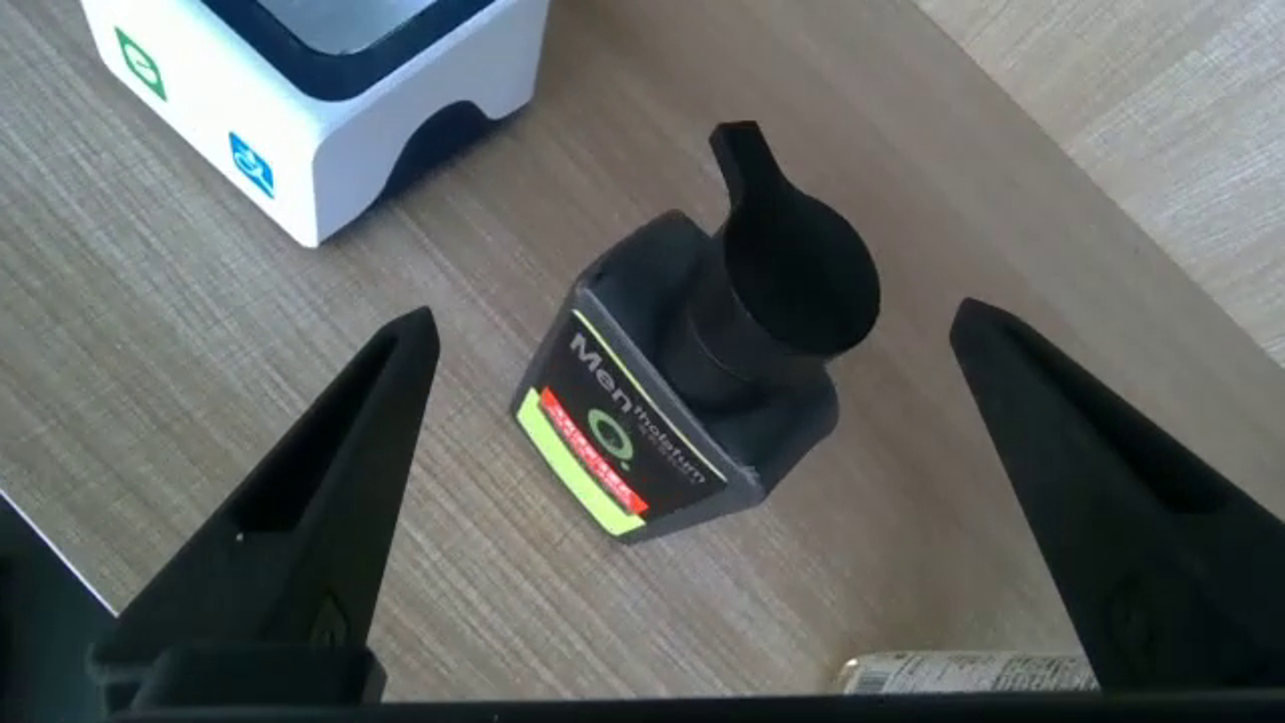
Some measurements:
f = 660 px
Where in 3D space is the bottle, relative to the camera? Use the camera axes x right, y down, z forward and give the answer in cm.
(1.7, 1.6, 13.5)

